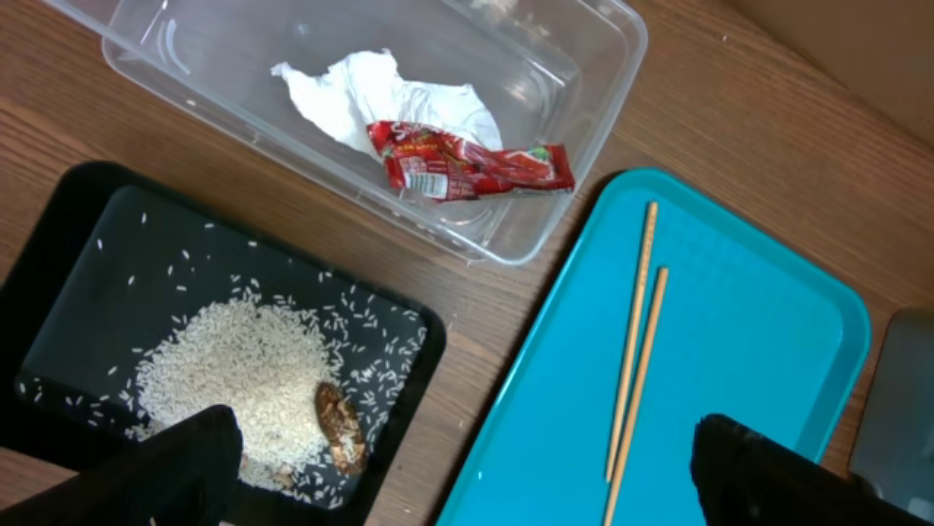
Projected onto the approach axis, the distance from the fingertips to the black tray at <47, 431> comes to 0.17 m.
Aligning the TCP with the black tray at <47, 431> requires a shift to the left.
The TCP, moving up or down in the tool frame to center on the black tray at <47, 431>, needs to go 0.17 m down.
